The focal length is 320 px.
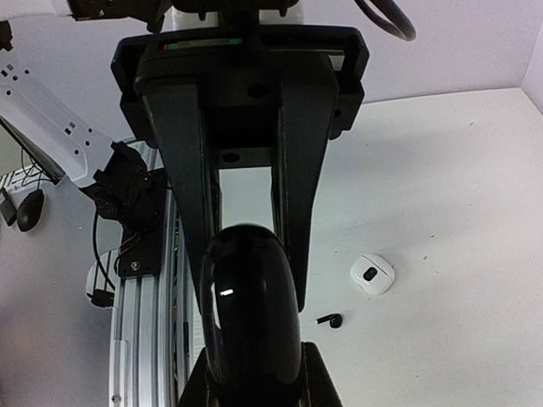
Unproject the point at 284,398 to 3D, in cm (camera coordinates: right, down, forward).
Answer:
(0.3, 4.8, 6.9)

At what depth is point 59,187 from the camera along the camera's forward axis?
59.9 cm

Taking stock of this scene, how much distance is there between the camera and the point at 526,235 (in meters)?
0.38

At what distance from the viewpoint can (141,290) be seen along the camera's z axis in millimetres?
433

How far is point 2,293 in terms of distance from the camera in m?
0.47

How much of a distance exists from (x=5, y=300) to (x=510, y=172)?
0.96 meters

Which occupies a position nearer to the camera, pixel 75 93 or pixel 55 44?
pixel 55 44

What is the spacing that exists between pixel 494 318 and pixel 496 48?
49.8 centimetres

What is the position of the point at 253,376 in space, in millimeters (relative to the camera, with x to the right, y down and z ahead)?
(-4, 40, 67)

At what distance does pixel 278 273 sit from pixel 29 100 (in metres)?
0.36

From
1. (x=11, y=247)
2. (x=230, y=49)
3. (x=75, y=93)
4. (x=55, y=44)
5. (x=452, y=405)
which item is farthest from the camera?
(x=11, y=247)

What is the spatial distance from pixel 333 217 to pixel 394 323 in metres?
0.17

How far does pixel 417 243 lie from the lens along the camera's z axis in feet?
1.35

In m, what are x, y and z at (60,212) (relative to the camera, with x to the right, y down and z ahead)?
(-0.428, 0.020, 0.555)

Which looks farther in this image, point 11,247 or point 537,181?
point 11,247

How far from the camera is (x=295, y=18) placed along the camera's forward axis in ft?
0.38

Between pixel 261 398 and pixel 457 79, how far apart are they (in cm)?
67.0

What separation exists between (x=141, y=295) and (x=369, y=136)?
44.6 cm

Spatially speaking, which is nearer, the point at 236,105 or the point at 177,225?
the point at 236,105

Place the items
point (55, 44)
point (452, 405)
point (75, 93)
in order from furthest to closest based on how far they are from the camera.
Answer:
point (75, 93)
point (55, 44)
point (452, 405)

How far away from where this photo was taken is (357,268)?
387 millimetres

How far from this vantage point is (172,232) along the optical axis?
0.48 metres

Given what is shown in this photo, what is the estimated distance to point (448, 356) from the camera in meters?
0.32
